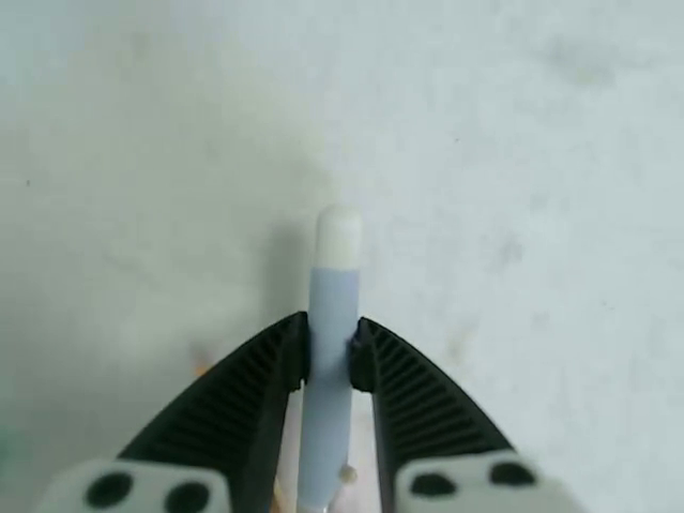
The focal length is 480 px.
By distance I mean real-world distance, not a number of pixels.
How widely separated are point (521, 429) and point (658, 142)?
9.9 cm

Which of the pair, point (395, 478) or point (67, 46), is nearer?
point (395, 478)

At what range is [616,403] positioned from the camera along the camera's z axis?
0.15m

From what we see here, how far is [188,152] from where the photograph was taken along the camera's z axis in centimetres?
14.6

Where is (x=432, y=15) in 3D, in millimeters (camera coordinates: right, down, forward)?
(26, -69, 139)

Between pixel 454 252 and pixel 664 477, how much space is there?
10.4 centimetres

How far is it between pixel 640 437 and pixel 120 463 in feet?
0.51

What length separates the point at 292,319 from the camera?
0.13 metres

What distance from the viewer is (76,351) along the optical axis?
15.7 centimetres

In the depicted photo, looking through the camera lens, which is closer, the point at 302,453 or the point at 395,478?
the point at 395,478

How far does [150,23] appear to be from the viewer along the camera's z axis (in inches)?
5.57

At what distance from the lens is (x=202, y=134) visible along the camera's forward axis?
14.5 centimetres

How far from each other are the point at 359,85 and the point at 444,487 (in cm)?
11.0

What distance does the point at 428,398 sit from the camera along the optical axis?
0.10m

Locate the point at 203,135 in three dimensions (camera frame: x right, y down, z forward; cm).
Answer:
(-4.1, -3.6, 14.5)

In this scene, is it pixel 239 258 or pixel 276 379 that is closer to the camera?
pixel 276 379

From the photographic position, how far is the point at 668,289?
0.488 ft
